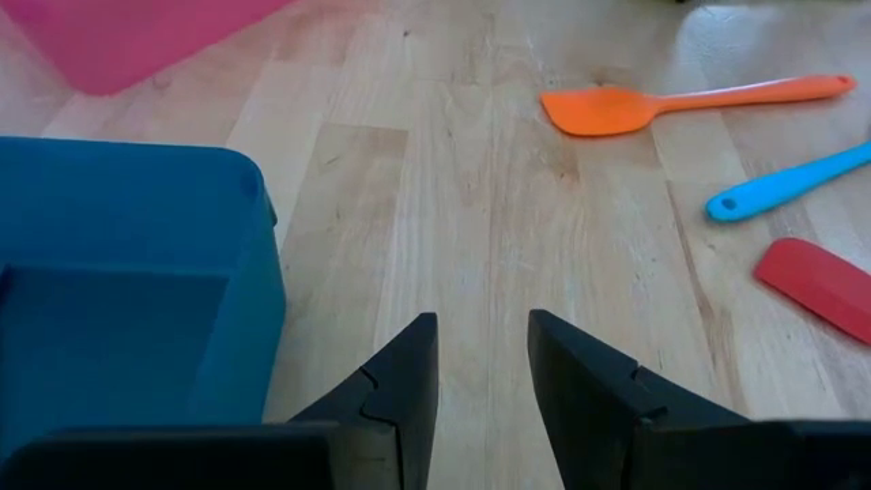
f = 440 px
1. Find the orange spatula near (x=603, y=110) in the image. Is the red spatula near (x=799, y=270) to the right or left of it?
right
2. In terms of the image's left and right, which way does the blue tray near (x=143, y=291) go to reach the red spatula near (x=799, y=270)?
right
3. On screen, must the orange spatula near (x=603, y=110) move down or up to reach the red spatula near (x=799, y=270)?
down
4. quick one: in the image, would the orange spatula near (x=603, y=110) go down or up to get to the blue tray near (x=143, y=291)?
down
